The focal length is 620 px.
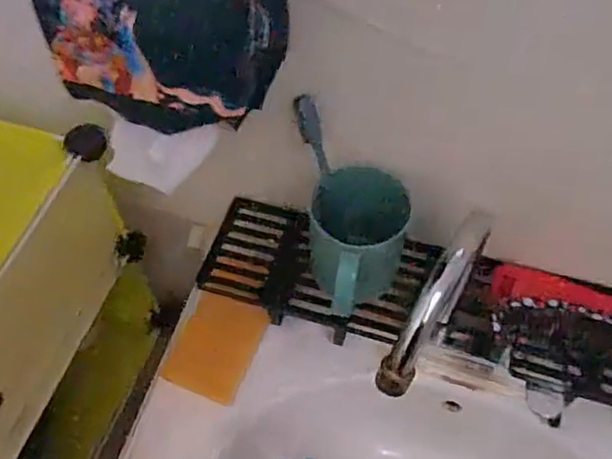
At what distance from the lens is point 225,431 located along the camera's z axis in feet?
2.020

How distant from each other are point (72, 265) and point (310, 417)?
298 millimetres

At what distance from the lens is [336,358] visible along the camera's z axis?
0.666m

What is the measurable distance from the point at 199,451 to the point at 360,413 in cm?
18.2

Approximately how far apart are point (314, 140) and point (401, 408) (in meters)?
0.329

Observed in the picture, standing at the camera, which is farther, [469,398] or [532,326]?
[469,398]

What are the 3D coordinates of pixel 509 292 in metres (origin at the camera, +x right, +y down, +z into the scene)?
(0.178, 0.056, 0.555)

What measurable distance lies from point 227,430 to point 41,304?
224 mm

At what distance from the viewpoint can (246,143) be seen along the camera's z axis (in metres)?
0.651

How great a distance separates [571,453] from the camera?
1.977 ft

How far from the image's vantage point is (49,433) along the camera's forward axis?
22.50 inches

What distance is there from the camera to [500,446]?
0.640 meters

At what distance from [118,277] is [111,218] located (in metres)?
0.063

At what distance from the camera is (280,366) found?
0.643m

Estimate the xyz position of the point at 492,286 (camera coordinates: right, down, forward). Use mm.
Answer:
(164, 51, 561)

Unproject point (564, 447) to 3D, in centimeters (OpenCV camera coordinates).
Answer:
(24.7, 21.1, 60.7)

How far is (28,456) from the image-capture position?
0.552 meters

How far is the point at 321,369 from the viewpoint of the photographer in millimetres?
660

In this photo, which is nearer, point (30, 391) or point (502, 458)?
point (30, 391)

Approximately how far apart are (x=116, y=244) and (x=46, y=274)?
8.1 cm

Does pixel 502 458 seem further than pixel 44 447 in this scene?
Yes
